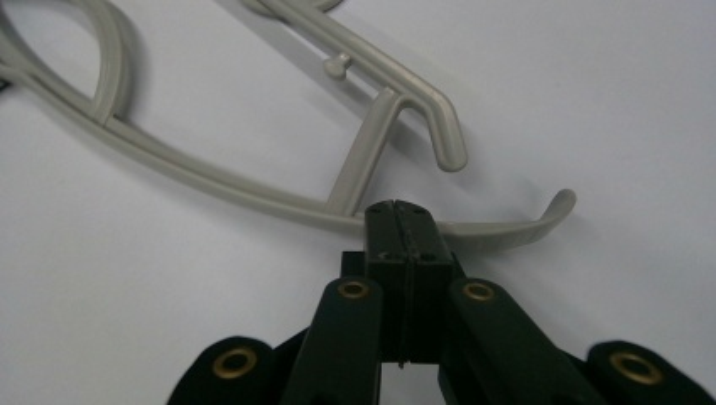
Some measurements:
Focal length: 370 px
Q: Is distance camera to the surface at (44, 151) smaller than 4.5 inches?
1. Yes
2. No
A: 2.
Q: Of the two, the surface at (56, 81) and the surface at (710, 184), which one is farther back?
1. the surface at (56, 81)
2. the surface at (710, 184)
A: 1.
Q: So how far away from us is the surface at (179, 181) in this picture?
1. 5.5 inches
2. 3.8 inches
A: 1.
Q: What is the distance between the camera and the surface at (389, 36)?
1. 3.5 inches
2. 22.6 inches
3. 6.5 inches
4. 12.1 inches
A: 3.
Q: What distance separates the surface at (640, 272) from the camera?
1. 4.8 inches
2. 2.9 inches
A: 1.
